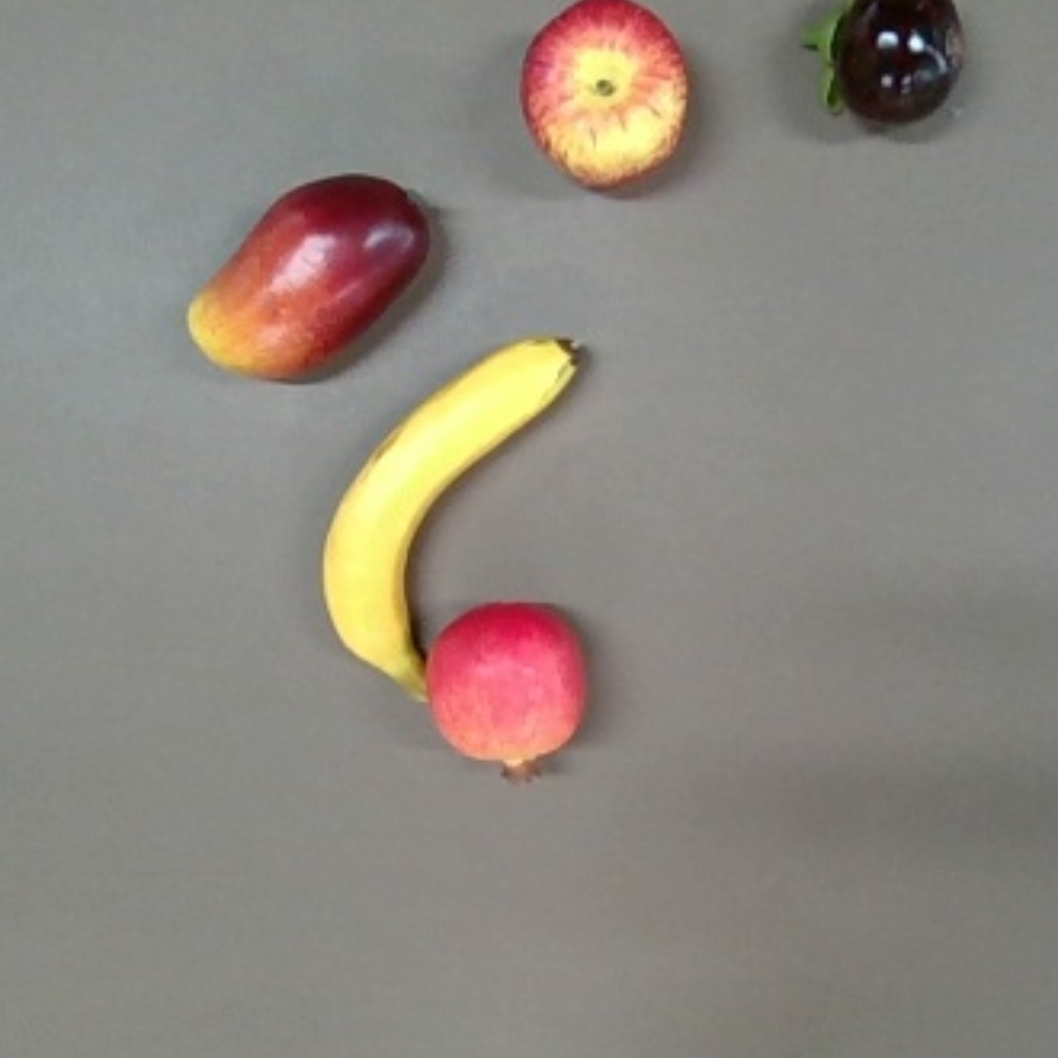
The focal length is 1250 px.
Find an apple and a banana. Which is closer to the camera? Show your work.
Apple: at (604, 68), depth: about 52.6 cm
Banana: at (488, 402), depth: about 58.2 cm
Comparison: 52.6 < 58.2
Closer: apple
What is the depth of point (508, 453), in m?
0.623
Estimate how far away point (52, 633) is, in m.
0.652
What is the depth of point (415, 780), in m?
0.659
